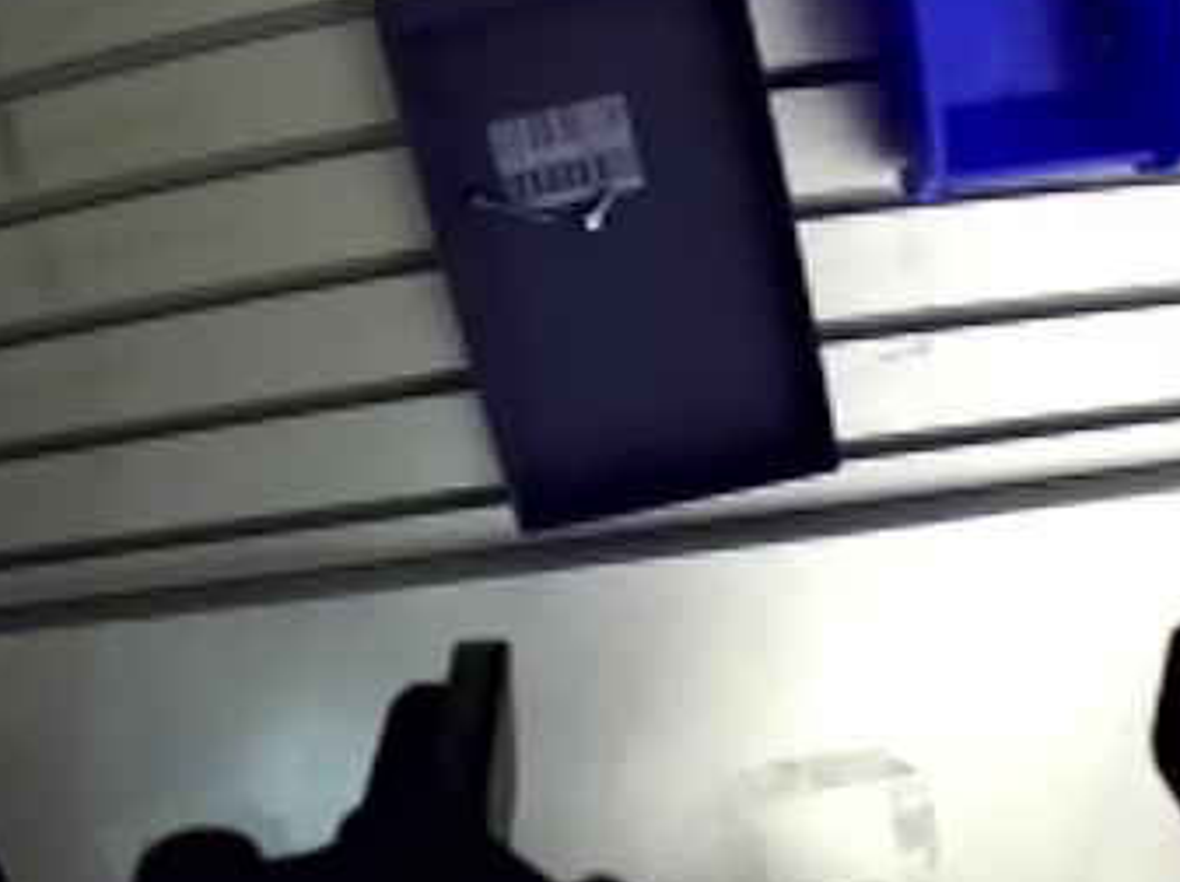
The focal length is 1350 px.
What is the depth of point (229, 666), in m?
0.57
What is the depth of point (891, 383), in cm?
51.9
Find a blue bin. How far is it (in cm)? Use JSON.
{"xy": [1045, 152], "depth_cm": 44.8}
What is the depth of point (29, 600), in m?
0.57
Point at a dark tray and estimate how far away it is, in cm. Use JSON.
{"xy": [653, 365], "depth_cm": 51.2}
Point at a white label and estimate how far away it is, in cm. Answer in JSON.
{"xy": [558, 134], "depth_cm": 47.5}
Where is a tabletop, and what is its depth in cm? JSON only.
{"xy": [1059, 610], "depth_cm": 54.8}
